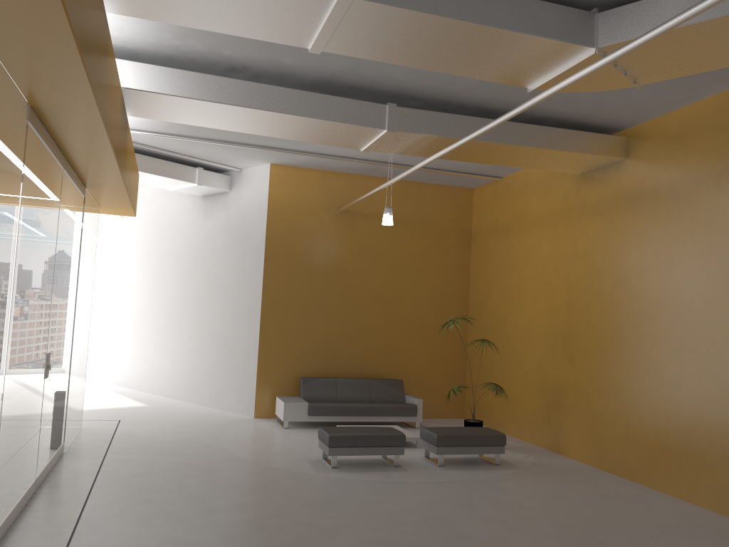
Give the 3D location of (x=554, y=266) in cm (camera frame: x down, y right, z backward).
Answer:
(-11, 291, -969)

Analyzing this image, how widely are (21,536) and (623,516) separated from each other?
5443 mm

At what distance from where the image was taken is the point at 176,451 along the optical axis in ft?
26.5

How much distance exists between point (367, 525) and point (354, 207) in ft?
23.0

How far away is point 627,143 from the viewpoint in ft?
27.2

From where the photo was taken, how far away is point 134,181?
9.23 m

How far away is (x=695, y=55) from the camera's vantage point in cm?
514

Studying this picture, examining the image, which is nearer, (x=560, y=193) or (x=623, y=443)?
(x=623, y=443)

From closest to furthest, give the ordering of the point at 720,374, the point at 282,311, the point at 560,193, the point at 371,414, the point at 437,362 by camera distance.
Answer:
1. the point at 720,374
2. the point at 560,193
3. the point at 371,414
4. the point at 282,311
5. the point at 437,362

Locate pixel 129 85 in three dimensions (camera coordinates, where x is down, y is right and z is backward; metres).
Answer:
(-1.93, -2.41, -6.47)

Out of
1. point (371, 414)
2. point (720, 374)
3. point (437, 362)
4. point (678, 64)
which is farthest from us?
point (437, 362)

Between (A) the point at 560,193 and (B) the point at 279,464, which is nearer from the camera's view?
(B) the point at 279,464

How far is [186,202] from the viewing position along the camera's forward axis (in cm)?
1310

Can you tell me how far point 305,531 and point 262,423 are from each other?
17.4 ft

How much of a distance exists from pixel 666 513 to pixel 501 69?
474 centimetres

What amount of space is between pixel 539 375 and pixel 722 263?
3.69m

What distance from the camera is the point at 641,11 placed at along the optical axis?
16.0 feet

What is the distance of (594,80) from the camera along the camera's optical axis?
227 inches

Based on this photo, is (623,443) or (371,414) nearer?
(623,443)

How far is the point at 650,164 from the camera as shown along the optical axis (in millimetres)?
7874

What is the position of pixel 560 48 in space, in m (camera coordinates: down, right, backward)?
(-1.83, 1.60, -5.16)

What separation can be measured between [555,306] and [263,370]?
5.05 meters

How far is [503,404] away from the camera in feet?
35.5
